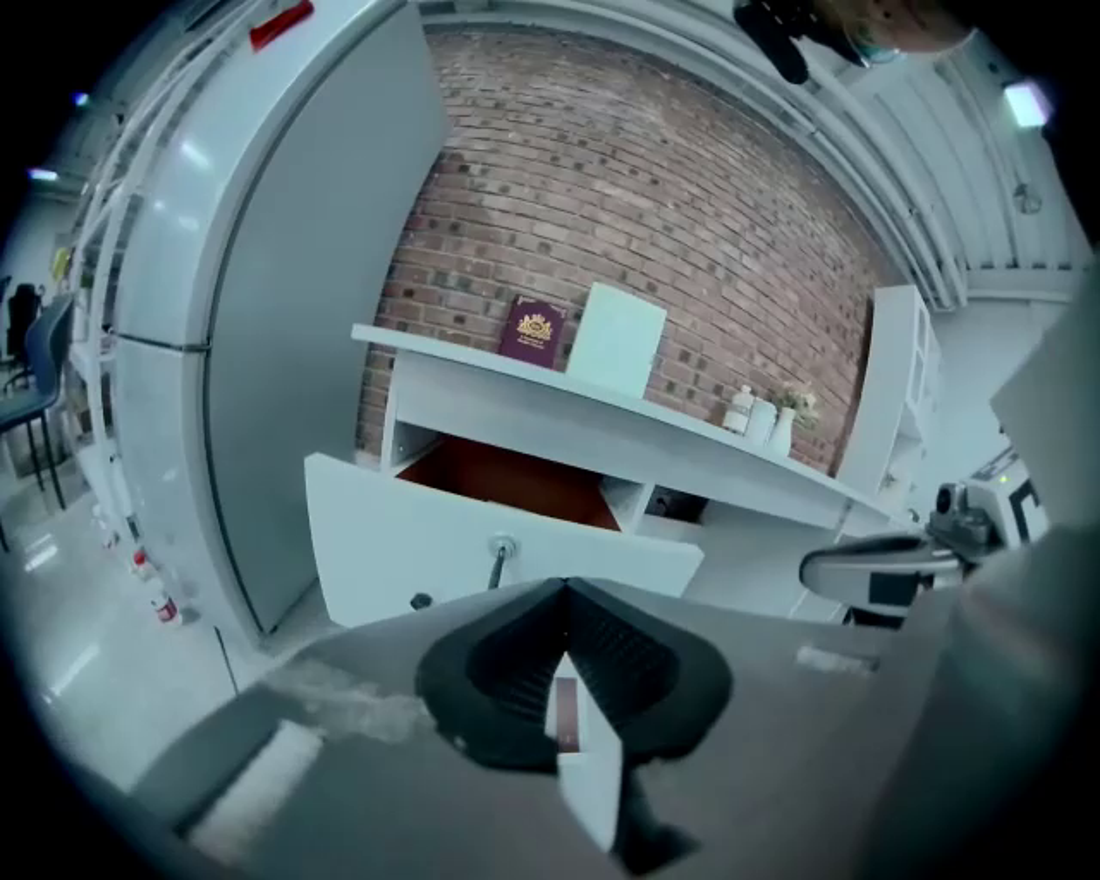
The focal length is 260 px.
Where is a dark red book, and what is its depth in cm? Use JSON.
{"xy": [533, 332], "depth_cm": 69.0}
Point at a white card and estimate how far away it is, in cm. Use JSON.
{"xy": [617, 342], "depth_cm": 69.9}
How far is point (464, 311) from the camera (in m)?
0.70
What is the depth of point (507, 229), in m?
0.64
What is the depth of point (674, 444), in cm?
29.1
